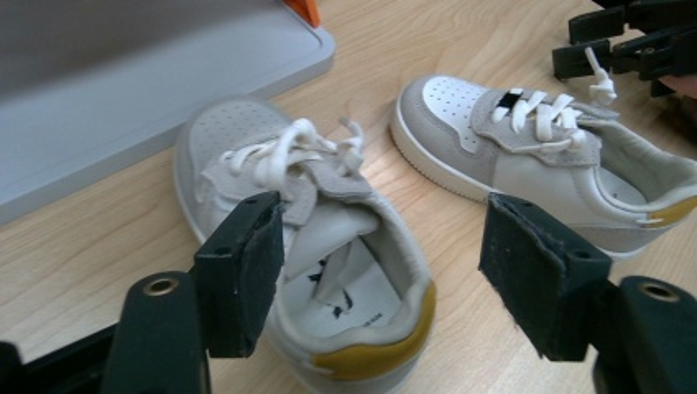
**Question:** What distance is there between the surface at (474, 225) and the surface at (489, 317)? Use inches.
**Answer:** It's about 2.1 inches.

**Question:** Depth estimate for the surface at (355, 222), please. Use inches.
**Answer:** It's 5.3 inches away.

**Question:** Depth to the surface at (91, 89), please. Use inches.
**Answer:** Close to 8.1 inches.

